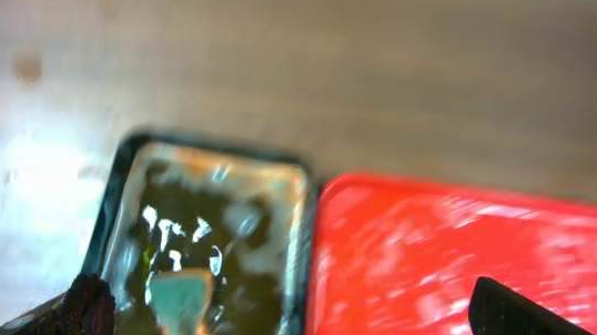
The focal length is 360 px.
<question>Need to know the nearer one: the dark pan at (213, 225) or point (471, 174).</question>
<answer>dark pan at (213, 225)</answer>
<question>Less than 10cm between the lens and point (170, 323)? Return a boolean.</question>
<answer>false</answer>
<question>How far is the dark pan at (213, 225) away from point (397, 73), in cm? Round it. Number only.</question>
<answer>29</answer>
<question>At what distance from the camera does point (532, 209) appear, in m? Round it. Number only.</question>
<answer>0.41</answer>
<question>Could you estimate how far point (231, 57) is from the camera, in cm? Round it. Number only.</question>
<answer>42</answer>
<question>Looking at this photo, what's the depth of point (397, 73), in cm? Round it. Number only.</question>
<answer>45</answer>
